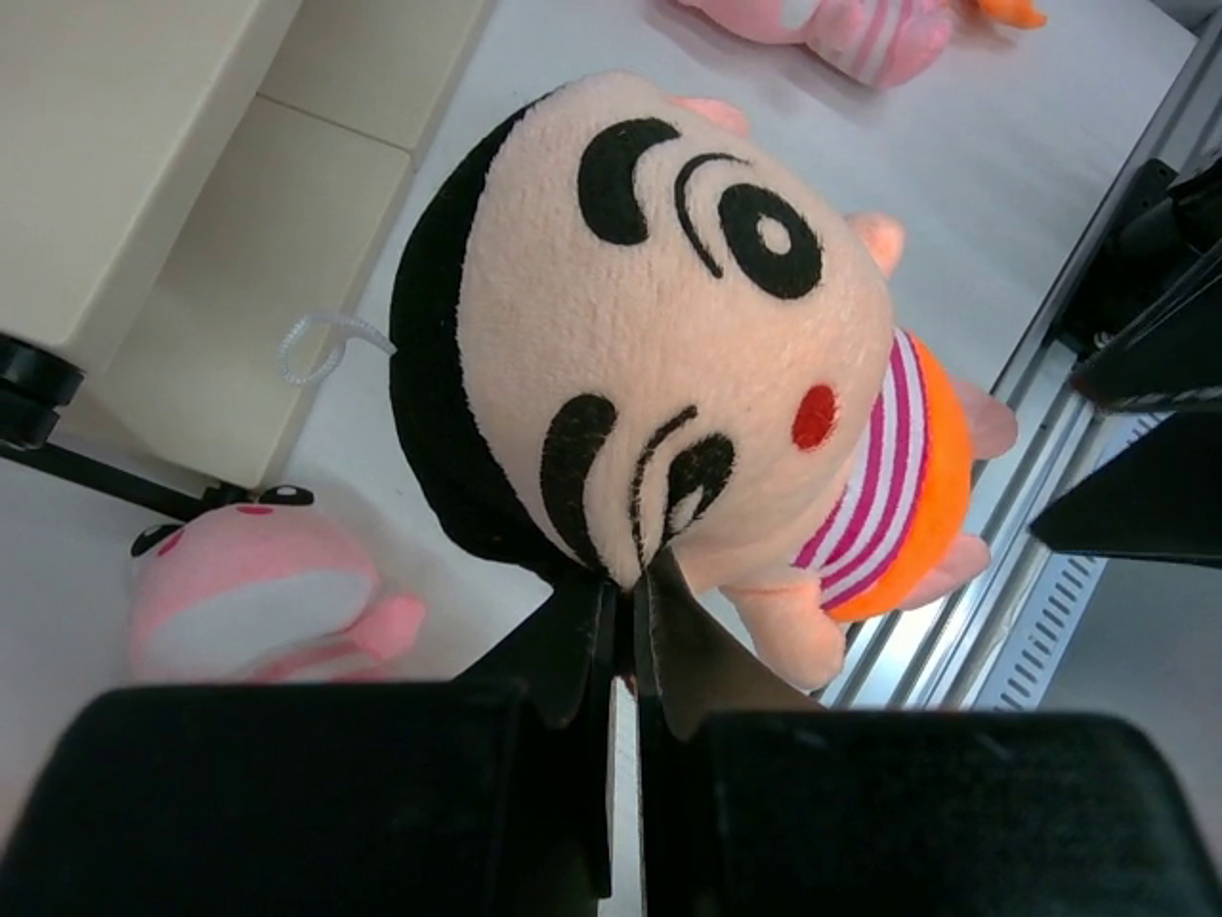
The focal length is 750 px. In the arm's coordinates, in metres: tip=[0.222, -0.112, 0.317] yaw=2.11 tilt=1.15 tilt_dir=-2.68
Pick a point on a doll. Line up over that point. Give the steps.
Doll: at (646, 339)
Spot straight below the gripper: (625, 555)
Offset right in the picture ≈ -0.005 m (measured parallel to the ground, though from here the point appears right of the landing spot)
Offset up in the picture ≈ 0.023 m
Picture right, in the arm's axes = (cos(yaw), sin(yaw)) = (cos(2.11), sin(2.11)) = (-0.513, 0.858)
Picture up, in the arm's axes = (-sin(yaw), cos(yaw)) = (-0.858, -0.513)
Move = offset right × picture right + offset up × picture up = -0.005 × (-0.513, 0.858) + 0.023 × (-0.858, -0.513) = (-0.017, -0.016) m
Target = tip + move = (0.222, -0.112) + (-0.017, -0.016) = (0.205, -0.128) m
Distance to move = √((-0.017)² + (-0.016)²) = 0.023 m
Lined up already (within 0.02 m)? 0.023 ≥ 0.02, so no
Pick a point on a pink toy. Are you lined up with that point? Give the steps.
Pink toy: at (260, 591)
Spot straight below the gripper: (625, 555)
Offset right in the picture ≈ -0.133 m
Offset up in the picture ≈ 0.011 m (measured parallel to the ground, though from here the point appears below the landing spot)
Picture right, in the arm's axes = (cos(yaw), sin(yaw)) = (cos(2.11), sin(2.11)) = (-0.513, 0.858)
Picture up, in the arm's axes = (-sin(yaw), cos(yaw)) = (-0.858, -0.513)
Move = offset right × picture right + offset up × picture up = -0.133 × (-0.513, 0.858) + 0.011 × (-0.858, -0.513) = (0.059, -0.120) m
Target = tip + move = (0.222, -0.112) + (0.059, -0.120) = (0.281, -0.232) m
Distance to move = √(0.059² + (-0.120)²) = 0.134 m
Lined up (within 0.02 m)? 0.134 ≥ 0.02, so no
